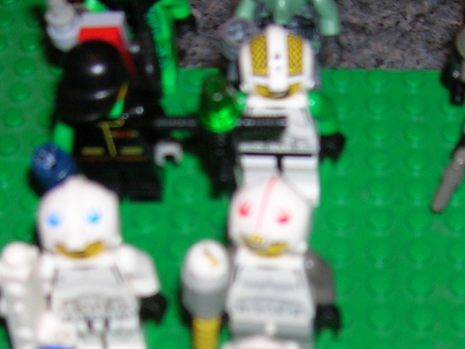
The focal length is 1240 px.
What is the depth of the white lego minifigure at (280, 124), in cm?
24.4
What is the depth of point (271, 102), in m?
0.24
